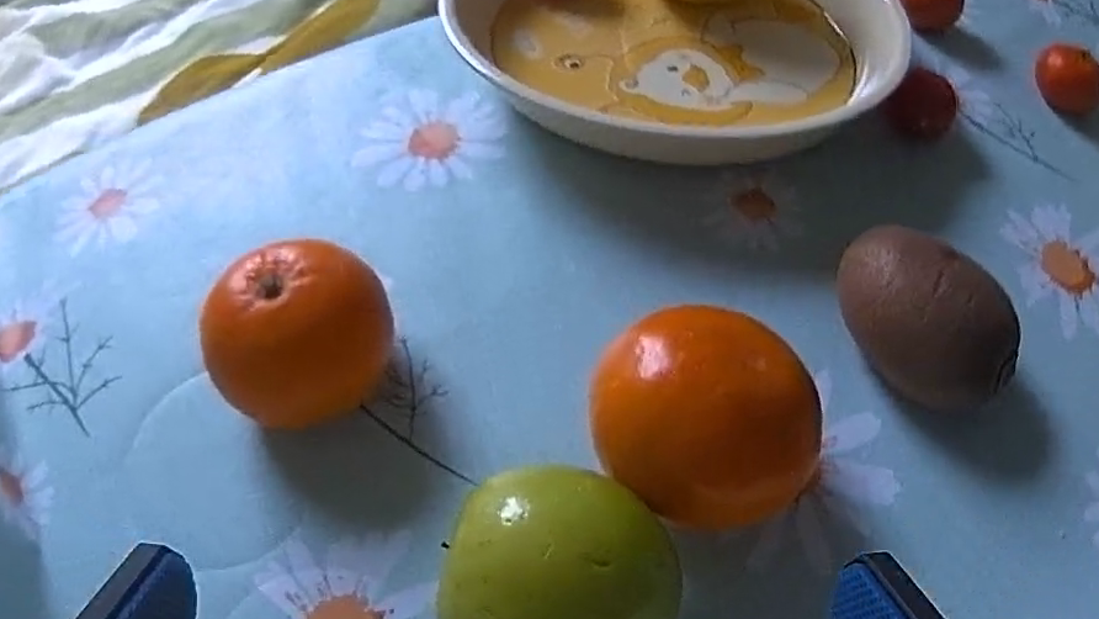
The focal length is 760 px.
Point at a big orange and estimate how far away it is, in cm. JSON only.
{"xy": [704, 408], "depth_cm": 16.5}
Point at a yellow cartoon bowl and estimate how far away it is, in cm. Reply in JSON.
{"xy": [621, 68], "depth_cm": 30.2}
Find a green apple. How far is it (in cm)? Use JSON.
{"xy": [559, 575], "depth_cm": 14.5}
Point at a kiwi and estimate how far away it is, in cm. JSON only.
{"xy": [929, 313], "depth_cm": 19.4}
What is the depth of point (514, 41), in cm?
31.5
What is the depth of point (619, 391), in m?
0.175
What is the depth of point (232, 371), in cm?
19.8
